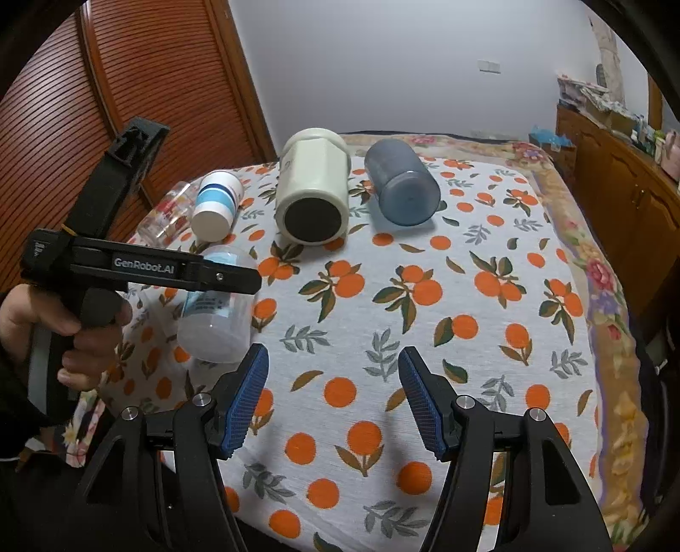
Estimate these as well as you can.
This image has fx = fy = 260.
Work out how far pixel (x=375, y=224) is from the camera's viewpoint. Reply in plain English. Seen from the camera, pixel (x=375, y=224) lies at a depth of 0.270 m.
Please tell me the depth of pixel (x=434, y=336) as seen from the camera. Reply in plain English. Measured from the camera, pixel (x=434, y=336) is 0.171 m away.
How far off is pixel (x=363, y=62) from pixel (x=385, y=167)? Reply in plain English. The real-world distance between pixel (x=385, y=167) and pixel (x=363, y=62) is approximately 1.988 m.
